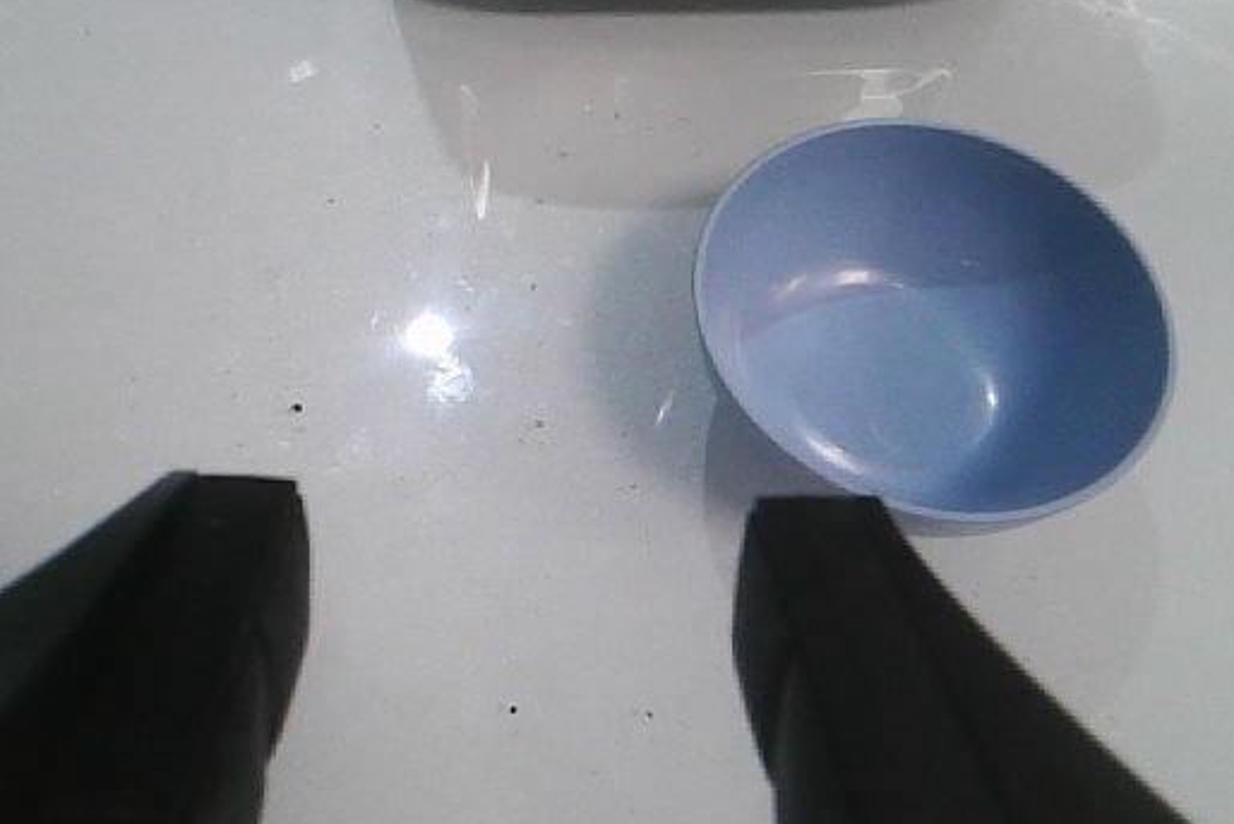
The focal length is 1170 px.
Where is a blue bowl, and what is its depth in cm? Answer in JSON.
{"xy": [930, 318], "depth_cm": 39.0}
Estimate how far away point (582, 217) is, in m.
0.419
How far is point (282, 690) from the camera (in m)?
0.103
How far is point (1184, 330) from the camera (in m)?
0.397
